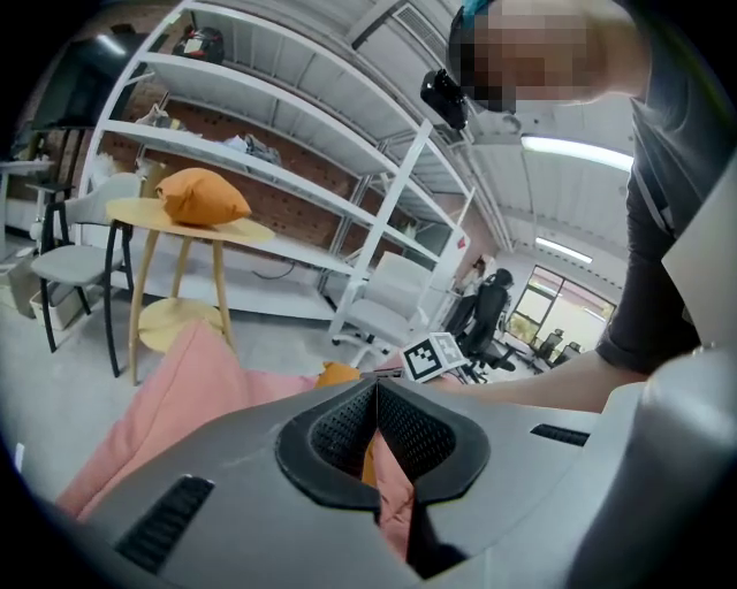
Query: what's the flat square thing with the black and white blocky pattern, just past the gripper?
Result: it's a printed square marker, like the fiducial tags used for tracking.
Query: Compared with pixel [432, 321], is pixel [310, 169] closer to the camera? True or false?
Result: True.
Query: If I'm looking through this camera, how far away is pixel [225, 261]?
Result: 4.2 feet.
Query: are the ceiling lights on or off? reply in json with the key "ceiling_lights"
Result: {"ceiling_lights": "on"}
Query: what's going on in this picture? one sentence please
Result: a gripper is down by some pink fabric in a workshop-like room with tall white shelves, chairs and a small round table, while a person leans in from the right.
